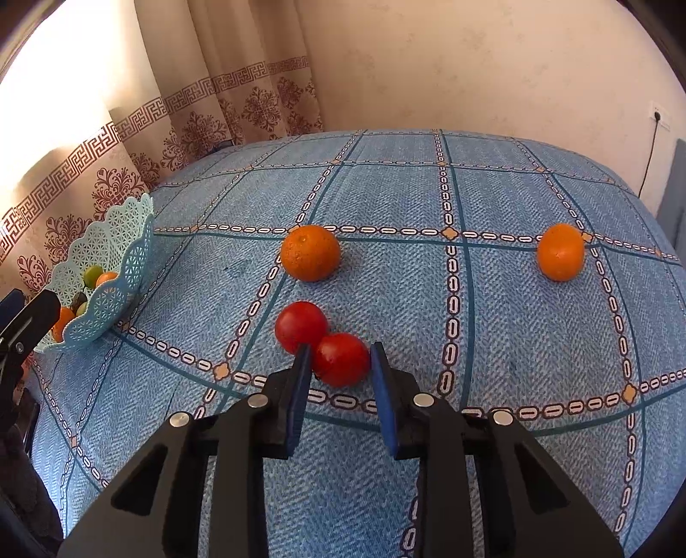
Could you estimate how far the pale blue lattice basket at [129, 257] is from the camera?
approximately 6.2 in
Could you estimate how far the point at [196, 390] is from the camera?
approximately 5.4 in
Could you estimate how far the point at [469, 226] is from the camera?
approximately 7.3 in
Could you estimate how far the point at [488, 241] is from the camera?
approximately 6.8 in
